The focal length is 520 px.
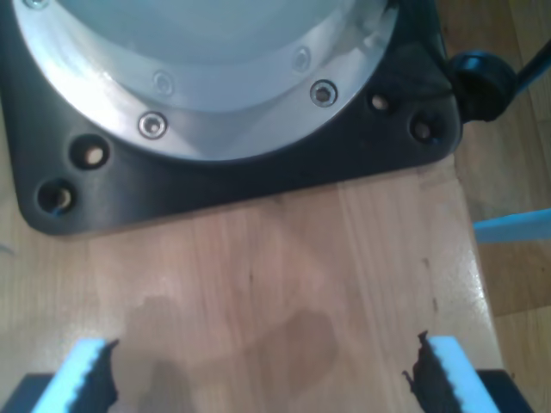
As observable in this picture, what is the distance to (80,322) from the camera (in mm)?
169

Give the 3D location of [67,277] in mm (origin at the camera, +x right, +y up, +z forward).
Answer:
(-67, -22, 170)

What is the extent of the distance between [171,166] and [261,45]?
2.96 inches

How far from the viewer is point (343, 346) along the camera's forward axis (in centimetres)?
17.3

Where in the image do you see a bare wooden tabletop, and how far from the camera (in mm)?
[284, 275], 173 mm

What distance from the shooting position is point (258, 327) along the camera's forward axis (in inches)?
6.76

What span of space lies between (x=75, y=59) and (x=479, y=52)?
0.131m

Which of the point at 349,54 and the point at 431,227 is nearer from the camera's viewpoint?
the point at 349,54

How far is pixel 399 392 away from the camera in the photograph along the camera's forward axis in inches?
6.80

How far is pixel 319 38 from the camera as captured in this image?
4.14 inches

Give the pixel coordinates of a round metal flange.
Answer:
[214,70]

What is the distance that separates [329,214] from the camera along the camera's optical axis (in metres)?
0.176

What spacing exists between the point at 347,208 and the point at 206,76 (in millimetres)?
84

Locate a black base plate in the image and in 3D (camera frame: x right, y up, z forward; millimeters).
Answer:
(257,171), at (-6, 12, 158)

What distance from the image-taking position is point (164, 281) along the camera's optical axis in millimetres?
171

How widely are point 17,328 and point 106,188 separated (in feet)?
0.171

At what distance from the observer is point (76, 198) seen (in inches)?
6.60

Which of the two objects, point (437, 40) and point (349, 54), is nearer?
point (349, 54)

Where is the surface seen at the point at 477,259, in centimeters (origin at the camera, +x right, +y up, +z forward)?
(6.7, -1.6, 17.8)
